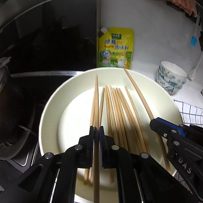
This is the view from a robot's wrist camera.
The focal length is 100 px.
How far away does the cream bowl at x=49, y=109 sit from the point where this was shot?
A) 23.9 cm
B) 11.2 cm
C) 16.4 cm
C) 16.4 cm

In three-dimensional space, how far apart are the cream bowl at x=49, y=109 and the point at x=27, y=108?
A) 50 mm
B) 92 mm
B) 92 mm

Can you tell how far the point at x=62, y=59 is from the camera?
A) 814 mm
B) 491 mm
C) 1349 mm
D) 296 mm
D) 296 mm

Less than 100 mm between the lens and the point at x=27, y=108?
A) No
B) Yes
A) No

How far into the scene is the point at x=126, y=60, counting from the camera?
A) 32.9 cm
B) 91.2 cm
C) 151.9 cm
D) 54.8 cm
A) 32.9 cm

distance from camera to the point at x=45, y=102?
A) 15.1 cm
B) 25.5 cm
B) 25.5 cm

